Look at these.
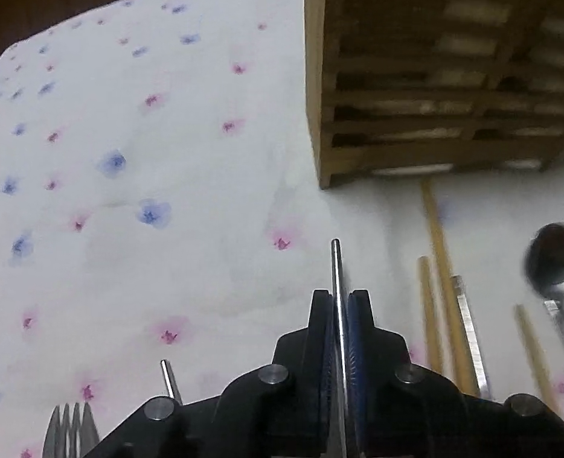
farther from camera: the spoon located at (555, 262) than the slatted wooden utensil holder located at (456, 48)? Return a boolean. True
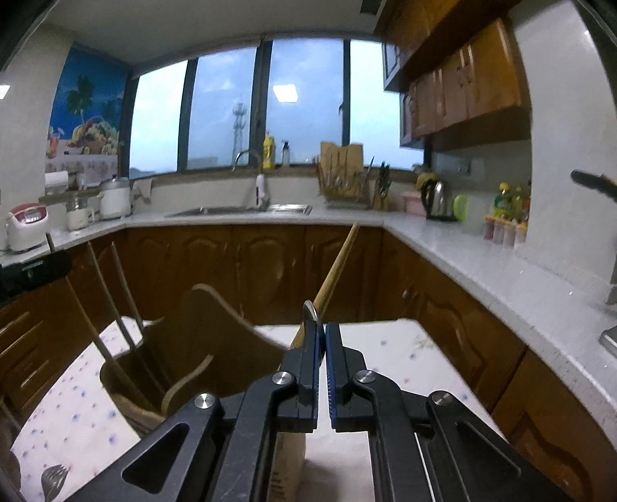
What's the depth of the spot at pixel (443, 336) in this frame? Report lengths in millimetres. 469 millimeters.
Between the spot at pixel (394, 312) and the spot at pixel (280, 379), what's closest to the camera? The spot at pixel (280, 379).
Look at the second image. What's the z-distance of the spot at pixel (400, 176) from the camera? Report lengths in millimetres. 1480 millimeters.
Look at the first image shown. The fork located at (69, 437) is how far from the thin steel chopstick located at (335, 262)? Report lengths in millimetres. 150 millimeters.
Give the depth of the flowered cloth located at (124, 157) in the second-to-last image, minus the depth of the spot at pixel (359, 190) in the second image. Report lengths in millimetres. -1139 millimeters.
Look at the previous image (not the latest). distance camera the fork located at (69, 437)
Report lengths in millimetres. 134 millimeters.
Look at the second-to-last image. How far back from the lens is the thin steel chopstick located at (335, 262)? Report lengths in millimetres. 171 millimeters.
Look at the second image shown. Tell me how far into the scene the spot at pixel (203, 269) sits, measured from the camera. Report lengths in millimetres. 1102 millimeters.
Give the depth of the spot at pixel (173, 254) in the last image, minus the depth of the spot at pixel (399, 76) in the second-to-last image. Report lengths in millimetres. 955 millimeters.
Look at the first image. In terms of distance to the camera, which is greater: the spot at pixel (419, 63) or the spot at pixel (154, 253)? The spot at pixel (154, 253).
